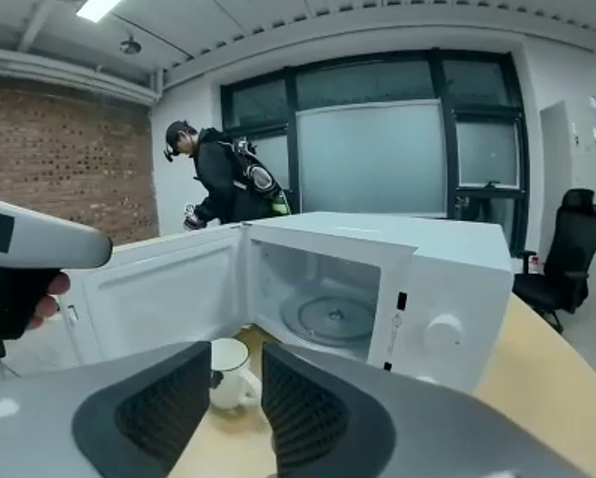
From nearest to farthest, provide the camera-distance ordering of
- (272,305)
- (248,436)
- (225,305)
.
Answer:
(248,436)
(225,305)
(272,305)

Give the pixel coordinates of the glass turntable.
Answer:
(337, 311)

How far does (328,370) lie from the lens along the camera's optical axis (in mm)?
82

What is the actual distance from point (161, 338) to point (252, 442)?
215mm

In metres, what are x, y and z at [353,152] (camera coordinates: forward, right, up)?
(2.375, 0.609, 0.902)

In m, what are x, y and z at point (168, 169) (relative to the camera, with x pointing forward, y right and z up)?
(2.751, -1.765, 0.999)

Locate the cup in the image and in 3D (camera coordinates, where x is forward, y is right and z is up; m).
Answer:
[231, 376], at (0.272, -0.082, -0.188)

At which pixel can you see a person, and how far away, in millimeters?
(225, 181), 1262 millimeters

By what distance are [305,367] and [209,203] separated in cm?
136.7

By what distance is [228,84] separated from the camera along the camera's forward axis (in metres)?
2.558

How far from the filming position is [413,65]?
6.657 ft

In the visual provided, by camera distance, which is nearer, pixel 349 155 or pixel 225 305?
pixel 225 305

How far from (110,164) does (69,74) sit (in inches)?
47.10

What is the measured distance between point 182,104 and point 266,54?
1.287 meters

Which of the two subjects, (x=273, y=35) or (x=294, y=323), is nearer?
(x=294, y=323)

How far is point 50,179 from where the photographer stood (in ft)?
4.822

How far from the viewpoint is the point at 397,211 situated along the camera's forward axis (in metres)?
2.373

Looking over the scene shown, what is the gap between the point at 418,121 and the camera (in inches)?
83.59

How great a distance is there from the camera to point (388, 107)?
2178 mm

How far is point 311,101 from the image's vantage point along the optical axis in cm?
241.0
